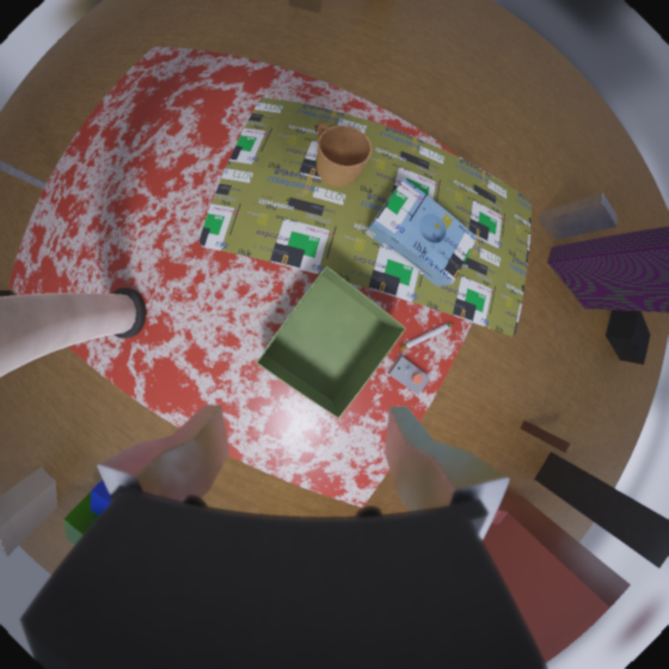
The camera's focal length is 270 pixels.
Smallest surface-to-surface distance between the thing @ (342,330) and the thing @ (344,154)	15.5 centimeters
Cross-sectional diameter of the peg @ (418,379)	1.9 centimeters
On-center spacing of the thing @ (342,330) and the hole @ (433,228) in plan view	24.5 centimeters
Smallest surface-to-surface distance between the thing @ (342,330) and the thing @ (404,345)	3.8 centimeters
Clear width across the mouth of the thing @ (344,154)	7.8 centimeters
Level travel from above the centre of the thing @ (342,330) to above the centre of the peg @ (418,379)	16.9 centimeters
